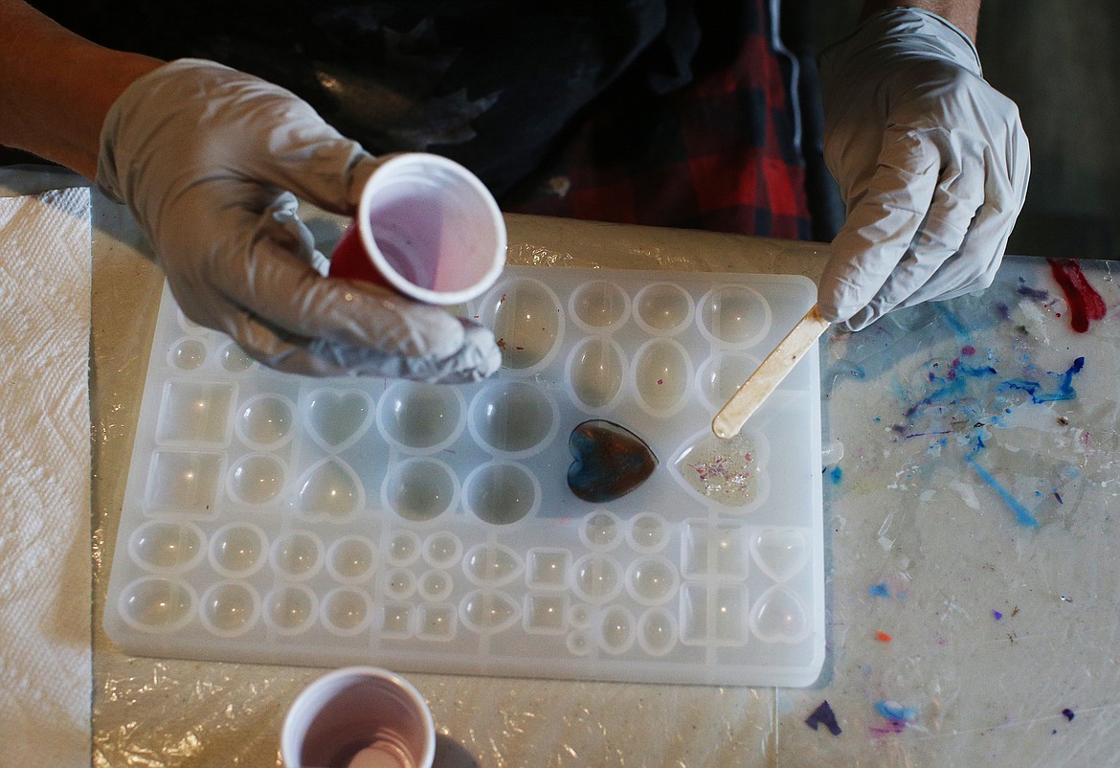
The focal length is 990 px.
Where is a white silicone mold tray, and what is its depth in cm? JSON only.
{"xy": [486, 497], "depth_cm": 48.1}
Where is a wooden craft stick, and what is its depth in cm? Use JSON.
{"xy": [769, 374], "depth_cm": 46.0}
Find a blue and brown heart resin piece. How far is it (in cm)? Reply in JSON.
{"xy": [607, 461], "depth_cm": 47.0}
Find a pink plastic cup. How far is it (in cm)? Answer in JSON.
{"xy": [425, 231], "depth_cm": 38.0}
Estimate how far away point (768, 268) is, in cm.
52.2
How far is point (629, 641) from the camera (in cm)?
46.3
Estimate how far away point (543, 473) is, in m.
0.481
